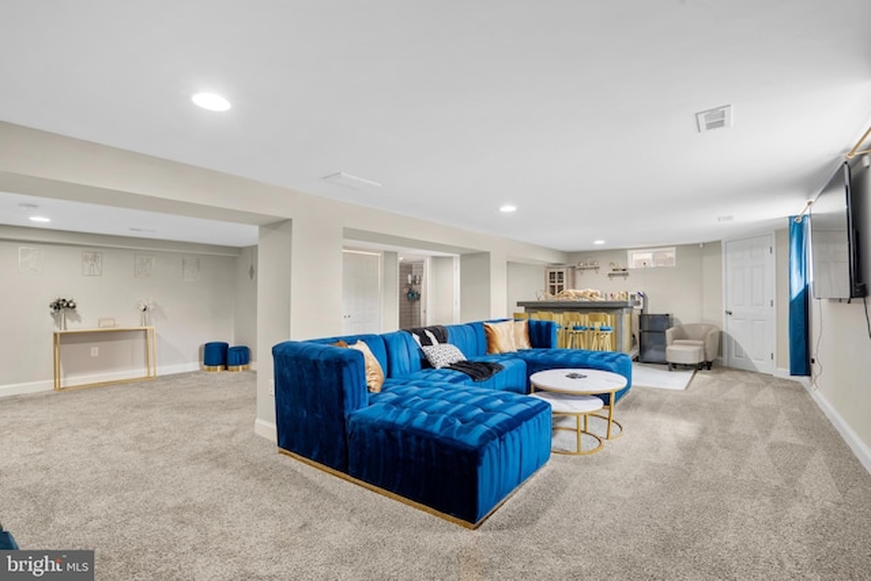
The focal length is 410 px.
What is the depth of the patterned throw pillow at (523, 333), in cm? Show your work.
Endpoints: (520, 319), (523, 349)
True span ≈ 39.9 cm
Span in the image = √((523 − 520)² + (349 − 319)²) = 30 px
Depth = focal length × true span / span in the image = 410 × 39.9 / 30 = 545.3 cm
